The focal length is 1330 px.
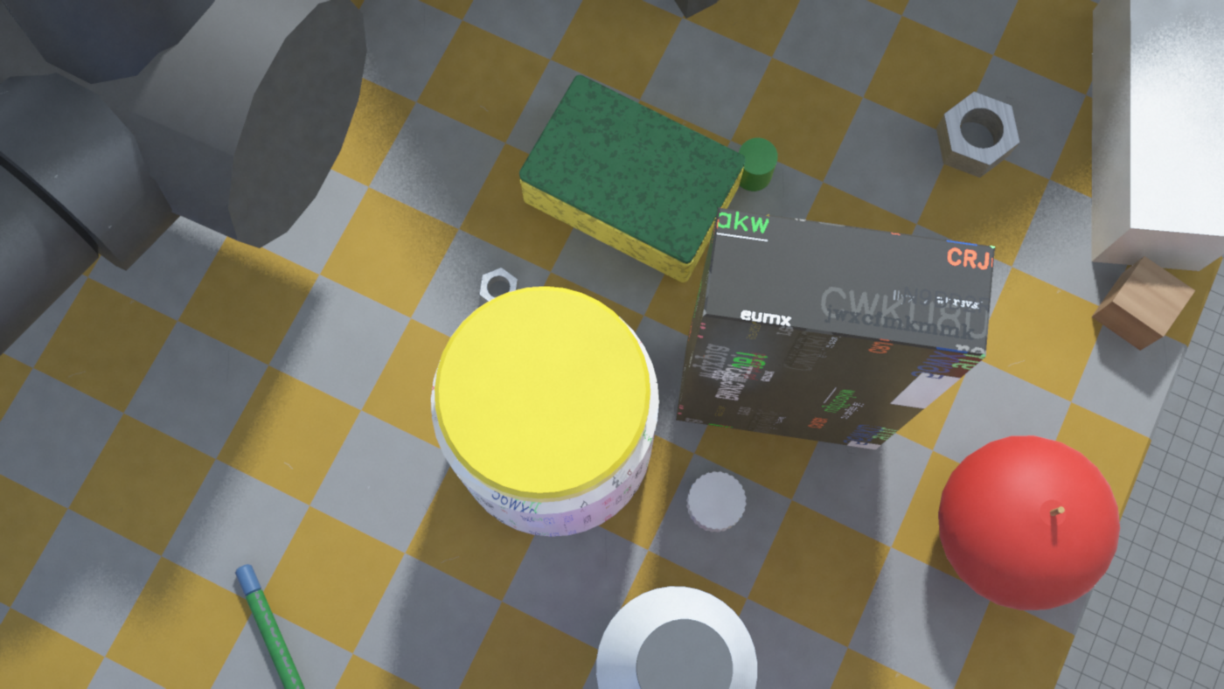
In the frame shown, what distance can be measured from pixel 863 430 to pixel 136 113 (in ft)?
1.030

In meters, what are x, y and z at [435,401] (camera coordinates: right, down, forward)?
(-0.066, 0.021, 0.495)

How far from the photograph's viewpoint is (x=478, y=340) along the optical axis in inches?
19.66

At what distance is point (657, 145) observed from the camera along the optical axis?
59.8 centimetres

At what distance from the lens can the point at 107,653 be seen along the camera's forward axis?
0.579m

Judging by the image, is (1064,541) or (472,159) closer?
(1064,541)

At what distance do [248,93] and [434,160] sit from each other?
0.179m

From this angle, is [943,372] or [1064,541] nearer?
[943,372]

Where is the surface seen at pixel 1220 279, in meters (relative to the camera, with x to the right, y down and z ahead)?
(0.579, -0.062, 1.262)

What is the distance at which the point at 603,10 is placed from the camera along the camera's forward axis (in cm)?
65.4

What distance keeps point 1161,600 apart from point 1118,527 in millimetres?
723

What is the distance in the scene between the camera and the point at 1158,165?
58.2cm

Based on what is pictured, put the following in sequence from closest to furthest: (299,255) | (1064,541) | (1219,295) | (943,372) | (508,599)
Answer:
(943,372) < (1064,541) < (508,599) < (299,255) < (1219,295)

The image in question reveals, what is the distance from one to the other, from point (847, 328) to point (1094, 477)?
0.576ft

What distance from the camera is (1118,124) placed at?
0.603 m

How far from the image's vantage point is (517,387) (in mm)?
495

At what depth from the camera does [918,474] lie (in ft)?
1.964

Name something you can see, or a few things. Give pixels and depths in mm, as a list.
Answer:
- jar (546, 409): 493 mm
- cap (757, 163): 611 mm
